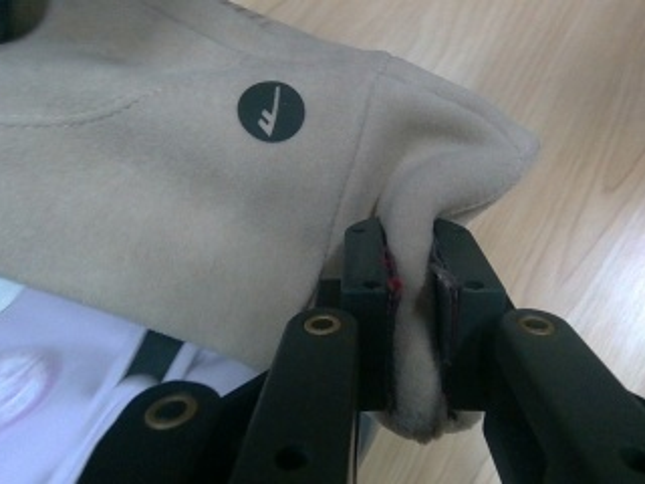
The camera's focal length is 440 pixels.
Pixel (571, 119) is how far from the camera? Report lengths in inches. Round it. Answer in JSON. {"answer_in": 8}
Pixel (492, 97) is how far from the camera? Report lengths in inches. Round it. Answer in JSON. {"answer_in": 9}
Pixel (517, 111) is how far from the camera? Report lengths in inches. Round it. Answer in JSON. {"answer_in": 9}
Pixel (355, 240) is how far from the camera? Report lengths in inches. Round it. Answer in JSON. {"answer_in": 4}
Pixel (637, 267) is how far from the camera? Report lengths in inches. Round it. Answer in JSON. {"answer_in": 7}
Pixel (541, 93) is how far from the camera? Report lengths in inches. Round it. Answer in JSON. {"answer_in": 9}
